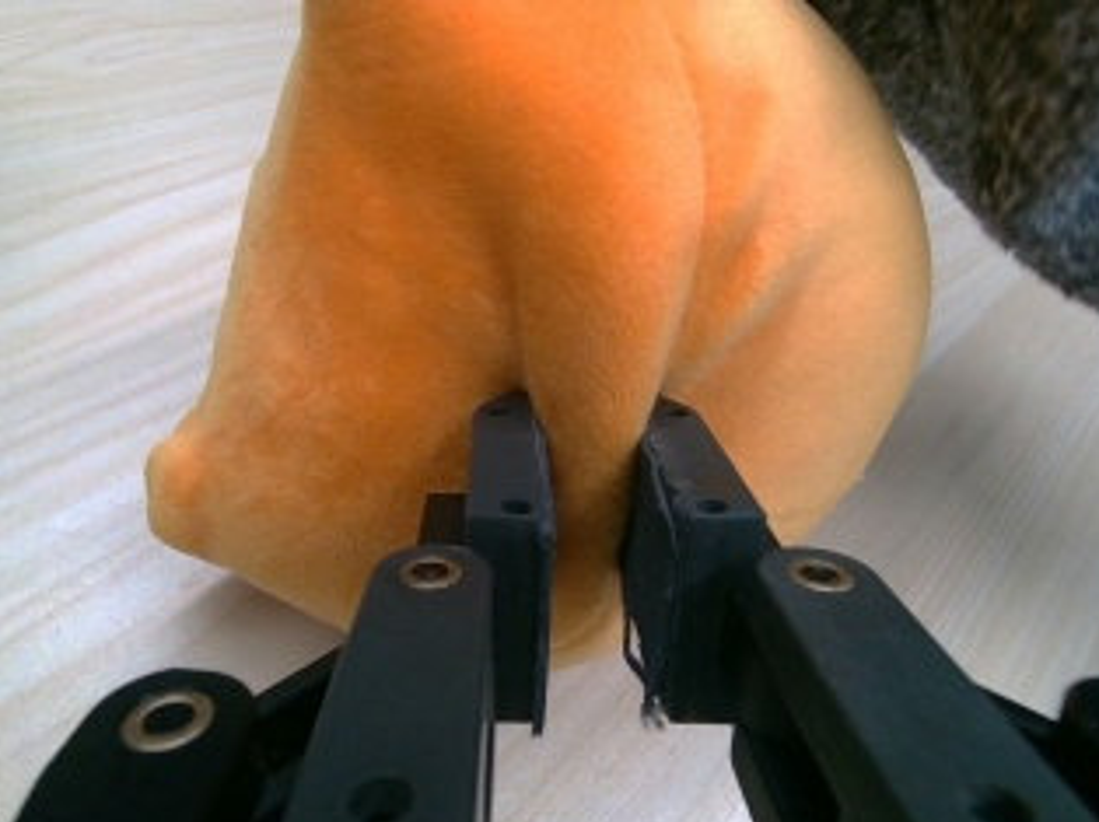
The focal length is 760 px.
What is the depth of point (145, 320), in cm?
18.6
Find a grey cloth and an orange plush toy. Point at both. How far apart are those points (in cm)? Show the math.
Grey cloth: pixel (1072, 106), depth: about 13.1 cm
Orange plush toy: pixel (582, 211), depth: about 8.6 cm
Offset in the image plane: about 9.5 cm
Depth offset = 13.1 - 8.6 = 4.5 cm
Straight-line distance = sqrt(offset in the image plane^2 + depth offset^2) = sqrt(9.5^2 + 4.5^2) = 10.5 cm
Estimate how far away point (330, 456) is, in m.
0.108
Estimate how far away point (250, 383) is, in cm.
11.0
